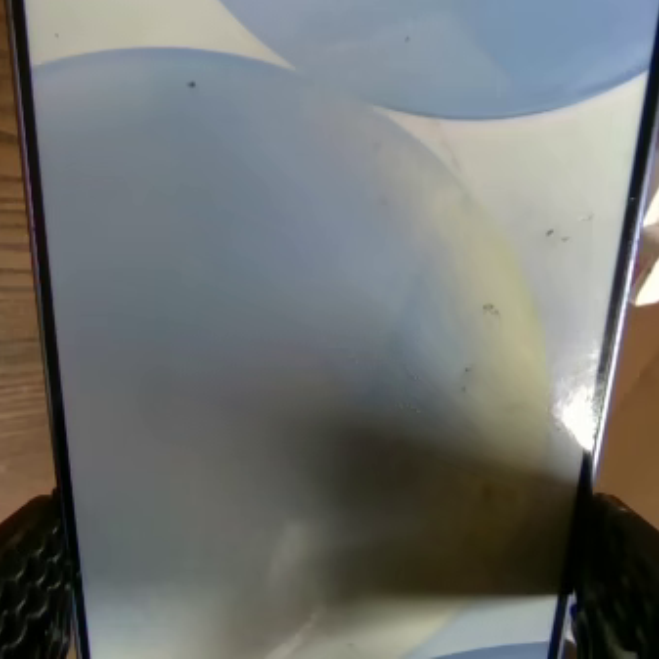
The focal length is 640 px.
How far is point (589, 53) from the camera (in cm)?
7.2
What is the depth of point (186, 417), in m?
0.085
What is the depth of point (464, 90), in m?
0.073
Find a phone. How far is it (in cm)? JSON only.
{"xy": [341, 131], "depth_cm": 7.4}
